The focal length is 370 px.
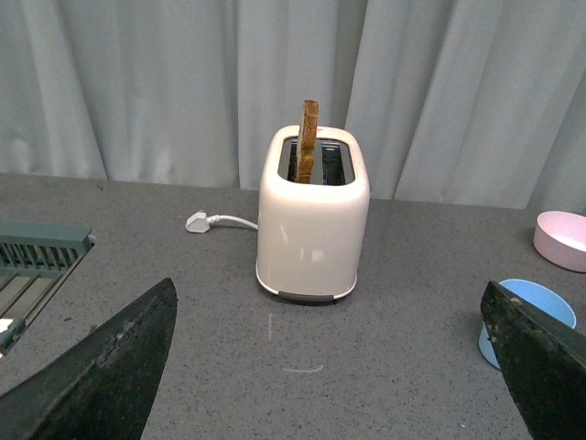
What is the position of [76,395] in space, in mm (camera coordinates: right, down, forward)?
(-36, 29, 61)

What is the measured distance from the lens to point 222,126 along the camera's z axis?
669 millimetres

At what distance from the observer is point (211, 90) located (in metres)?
0.631

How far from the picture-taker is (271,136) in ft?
2.198

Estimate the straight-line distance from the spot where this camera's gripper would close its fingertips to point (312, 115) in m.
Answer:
0.316

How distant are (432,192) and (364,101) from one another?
0.224 meters

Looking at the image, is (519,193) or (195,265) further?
(519,193)

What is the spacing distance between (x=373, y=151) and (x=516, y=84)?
0.820 feet

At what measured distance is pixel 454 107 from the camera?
0.601m

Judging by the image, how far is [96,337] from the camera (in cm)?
7.3

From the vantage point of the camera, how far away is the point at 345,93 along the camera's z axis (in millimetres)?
634

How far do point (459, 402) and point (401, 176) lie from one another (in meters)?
0.415

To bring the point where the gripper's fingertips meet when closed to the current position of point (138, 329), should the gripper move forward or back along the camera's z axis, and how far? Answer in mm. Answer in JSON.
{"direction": "back", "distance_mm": 24}

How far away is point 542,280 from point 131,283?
59.7 cm

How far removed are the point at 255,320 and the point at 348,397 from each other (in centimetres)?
14.2

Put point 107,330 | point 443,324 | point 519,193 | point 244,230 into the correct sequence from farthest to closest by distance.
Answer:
point 519,193 > point 244,230 > point 443,324 > point 107,330

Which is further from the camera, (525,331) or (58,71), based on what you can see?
(58,71)

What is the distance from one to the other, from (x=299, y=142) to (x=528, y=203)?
55.9cm

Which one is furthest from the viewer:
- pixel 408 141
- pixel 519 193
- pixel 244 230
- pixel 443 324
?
pixel 519 193

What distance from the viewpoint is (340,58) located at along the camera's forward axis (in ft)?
1.979

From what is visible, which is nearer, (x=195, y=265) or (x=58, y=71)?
(x=195, y=265)

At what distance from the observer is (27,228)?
1.874 ft

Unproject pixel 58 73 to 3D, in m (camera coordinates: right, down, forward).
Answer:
(-0.400, -0.259, 0.618)

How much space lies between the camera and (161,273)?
516mm

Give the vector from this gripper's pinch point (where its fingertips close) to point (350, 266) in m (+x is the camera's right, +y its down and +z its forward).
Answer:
(0.062, 0.032, 0.353)

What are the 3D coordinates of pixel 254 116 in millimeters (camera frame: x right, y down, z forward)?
(-68, -193, 651)

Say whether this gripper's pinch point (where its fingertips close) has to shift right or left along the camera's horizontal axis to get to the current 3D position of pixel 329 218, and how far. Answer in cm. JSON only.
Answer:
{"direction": "right", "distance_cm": 3.0}
